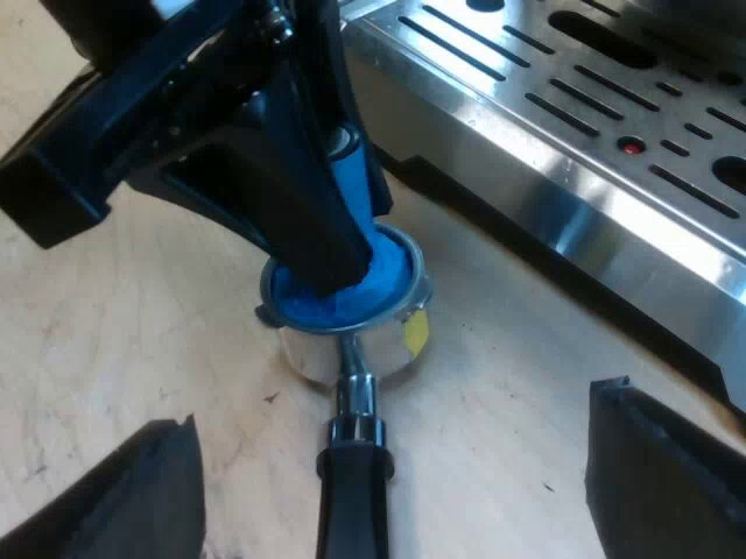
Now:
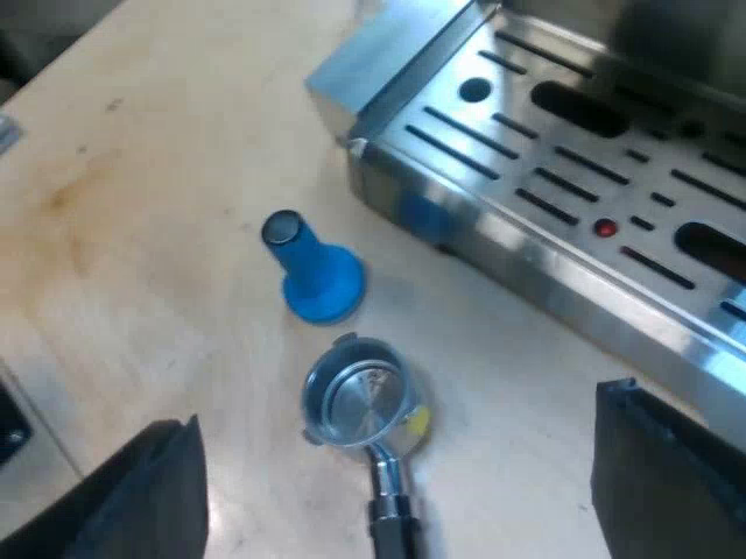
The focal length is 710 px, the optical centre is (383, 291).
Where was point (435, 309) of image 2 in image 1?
hidden
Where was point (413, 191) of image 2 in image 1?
[399, 81]
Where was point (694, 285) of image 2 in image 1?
[737, 215]
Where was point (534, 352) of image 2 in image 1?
[504, 301]
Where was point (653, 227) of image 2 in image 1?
[687, 154]
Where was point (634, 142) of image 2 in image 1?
[664, 77]
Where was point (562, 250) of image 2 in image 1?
[578, 158]
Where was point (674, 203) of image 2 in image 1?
[711, 136]
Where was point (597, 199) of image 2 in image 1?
[622, 119]
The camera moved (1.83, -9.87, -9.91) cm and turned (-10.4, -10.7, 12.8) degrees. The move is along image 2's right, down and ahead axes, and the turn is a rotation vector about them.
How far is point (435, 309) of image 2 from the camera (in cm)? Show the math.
Same point in image 1: hidden, so can't triangulate
Depth by eye ~ 40.8 cm
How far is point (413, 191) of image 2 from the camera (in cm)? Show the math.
Same point in image 1: (399, 81)
Lens distortion: small
With the camera's turn undone = (399, 81) rotated by (10.4, 10.7, -12.8) degrees = (472, -87)
Disparity in y = -87 - 191 = -278 px
Pixels from centre = -87 - 291 = -378 px
Depth = (focal length * move down - pixels from centre * move ahead) / disparity = (710 * (-9.87) - (-378) * (-9.91)) / (-278) = (-7007.7 - 3745.98) / (-278) = -10753.68 / (-278) = 38.7 cm
